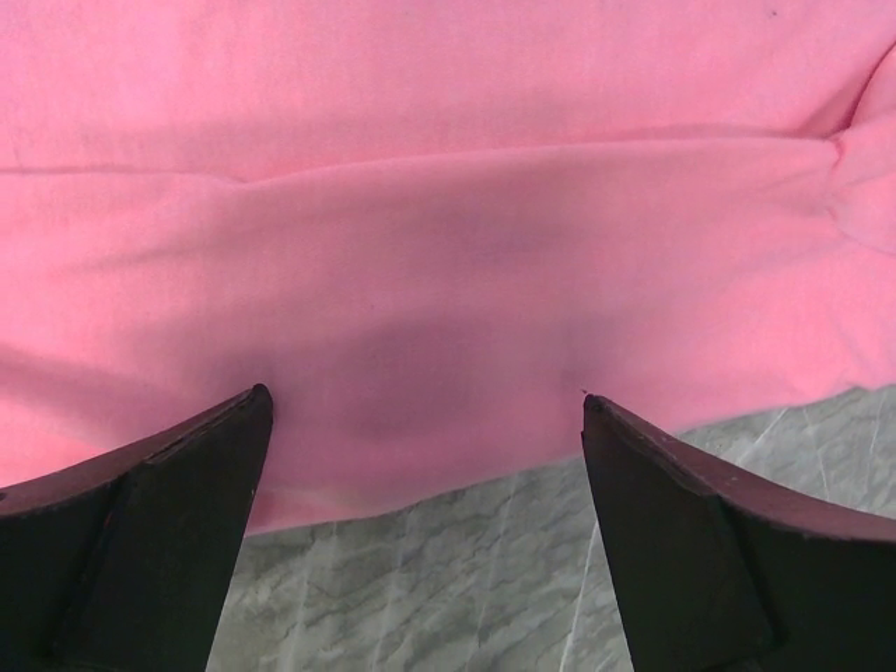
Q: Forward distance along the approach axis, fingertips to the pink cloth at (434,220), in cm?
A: 4.8 cm
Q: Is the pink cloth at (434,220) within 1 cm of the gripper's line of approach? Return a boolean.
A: False
